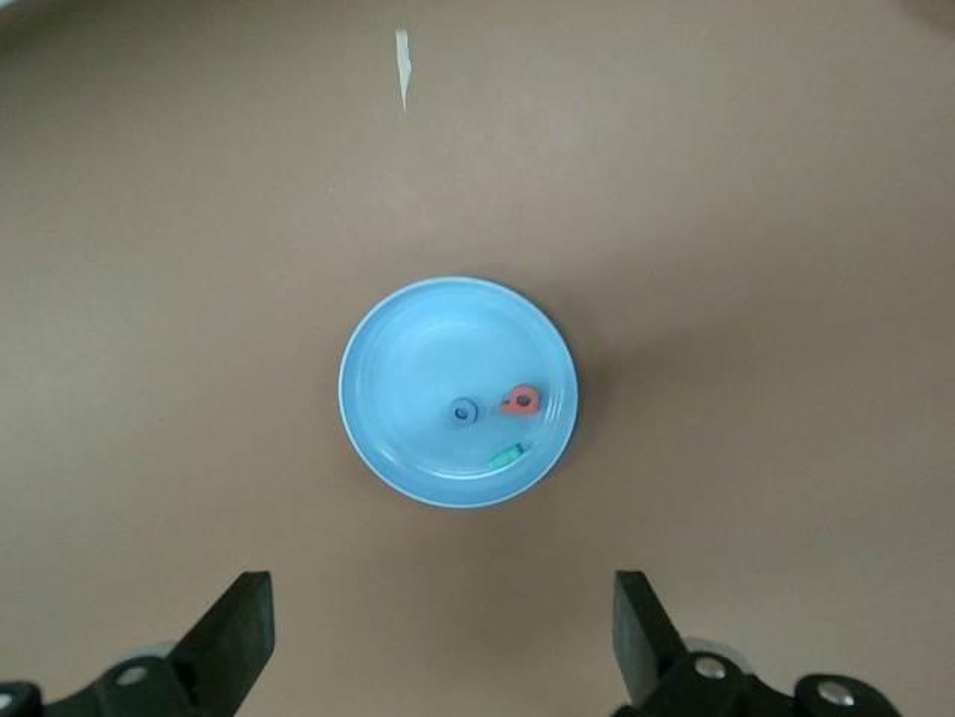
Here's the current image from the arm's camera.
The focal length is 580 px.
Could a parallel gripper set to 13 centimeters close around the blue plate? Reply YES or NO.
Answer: NO
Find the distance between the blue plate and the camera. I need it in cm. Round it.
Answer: 49 centimeters
